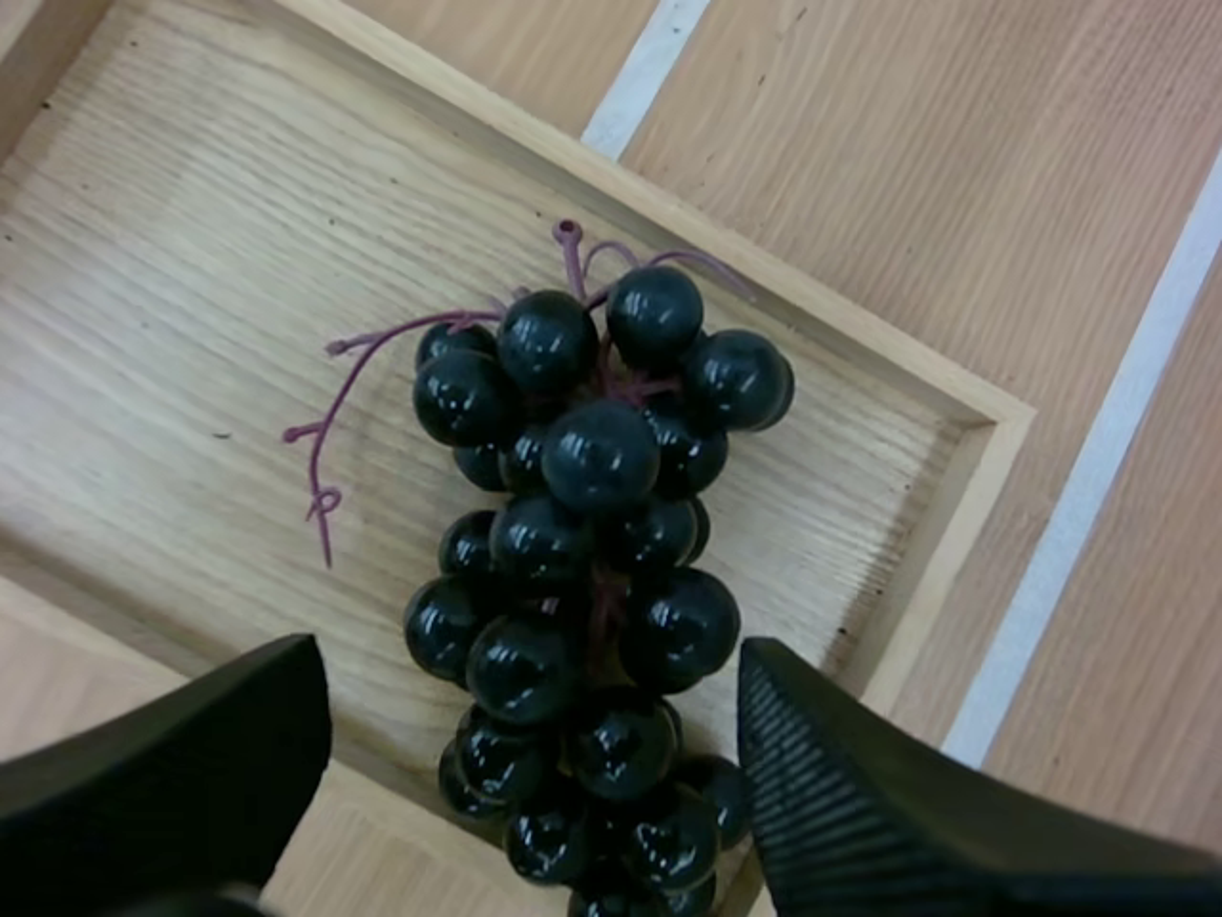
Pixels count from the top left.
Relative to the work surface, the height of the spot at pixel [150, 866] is 116 mm.
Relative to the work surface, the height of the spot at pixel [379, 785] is 22 mm.
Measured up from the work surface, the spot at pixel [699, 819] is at 45 mm.
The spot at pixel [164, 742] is 114 mm above the work surface.
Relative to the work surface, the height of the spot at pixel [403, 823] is 23 mm.
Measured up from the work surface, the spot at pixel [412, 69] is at 23 mm.
